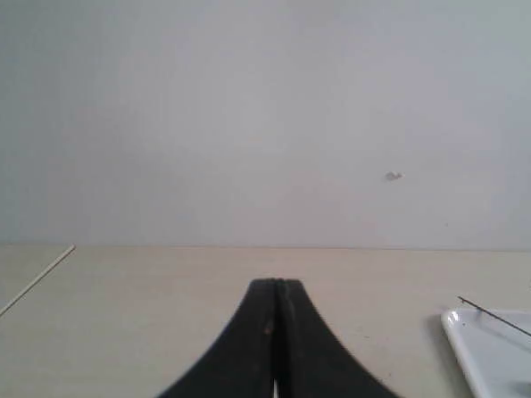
left or right from the fingertips to the white tray at (501, 361): right
forward fingertip travel left to the white tray at (501, 361): 264 mm
